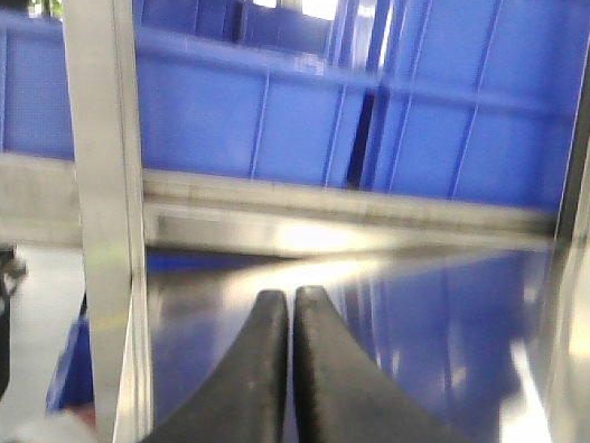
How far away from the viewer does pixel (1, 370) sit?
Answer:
Roughly 1.075 m.
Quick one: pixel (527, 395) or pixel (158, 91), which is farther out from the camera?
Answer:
Pixel (158, 91) lies farther out.
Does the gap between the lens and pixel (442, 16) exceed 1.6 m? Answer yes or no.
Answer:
No
